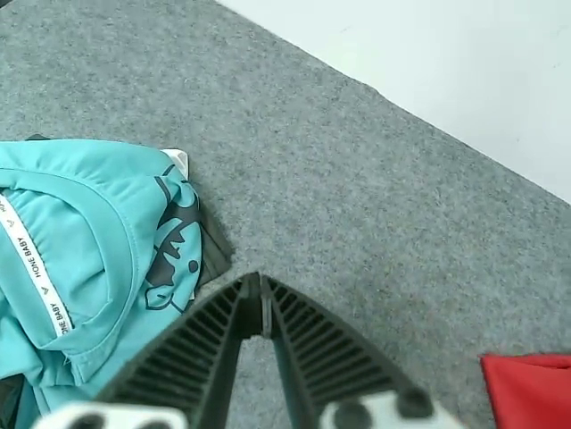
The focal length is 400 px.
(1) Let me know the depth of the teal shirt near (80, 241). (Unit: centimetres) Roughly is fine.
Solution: It's roughly 27 cm from the lens.
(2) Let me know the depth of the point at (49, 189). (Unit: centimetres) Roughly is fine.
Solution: It's roughly 28 cm from the lens.
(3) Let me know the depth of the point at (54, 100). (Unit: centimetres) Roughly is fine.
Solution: It's roughly 39 cm from the lens.
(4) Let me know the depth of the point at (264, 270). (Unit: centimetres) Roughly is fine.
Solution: It's roughly 36 cm from the lens.
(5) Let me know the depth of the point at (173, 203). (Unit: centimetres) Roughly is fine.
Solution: It's roughly 32 cm from the lens.
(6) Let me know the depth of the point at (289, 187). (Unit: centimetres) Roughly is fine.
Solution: It's roughly 41 cm from the lens.
